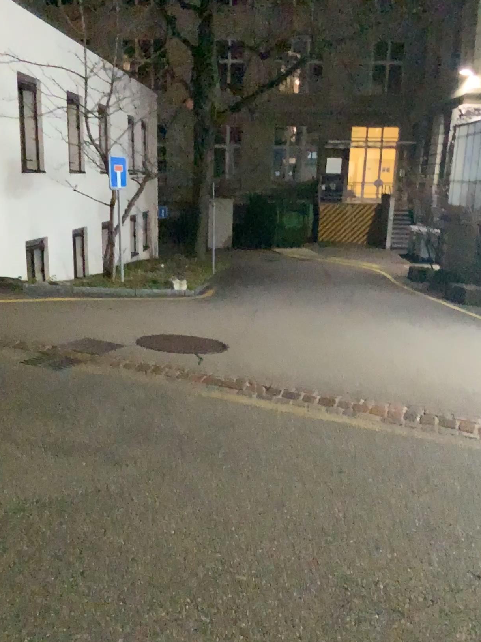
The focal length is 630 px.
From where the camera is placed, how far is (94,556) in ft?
9.04

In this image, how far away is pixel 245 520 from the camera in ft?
10.4

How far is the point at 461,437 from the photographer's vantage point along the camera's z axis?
14.5ft

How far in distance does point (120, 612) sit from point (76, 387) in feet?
9.04

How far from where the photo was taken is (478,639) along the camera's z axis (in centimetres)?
244

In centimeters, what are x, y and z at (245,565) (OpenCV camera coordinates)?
(2, 109, 279)

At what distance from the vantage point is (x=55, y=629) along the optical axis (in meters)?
2.29

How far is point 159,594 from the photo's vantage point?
2533 mm

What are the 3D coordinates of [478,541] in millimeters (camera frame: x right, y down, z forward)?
(1176, 1089, 3115)

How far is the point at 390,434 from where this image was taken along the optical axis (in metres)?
4.43

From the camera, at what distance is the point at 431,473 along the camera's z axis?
3844mm

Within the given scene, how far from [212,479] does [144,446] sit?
600mm

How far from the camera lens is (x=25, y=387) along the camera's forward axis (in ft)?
16.0

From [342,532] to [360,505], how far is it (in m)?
0.32

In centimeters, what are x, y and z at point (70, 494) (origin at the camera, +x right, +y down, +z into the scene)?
(-89, 91, 328)
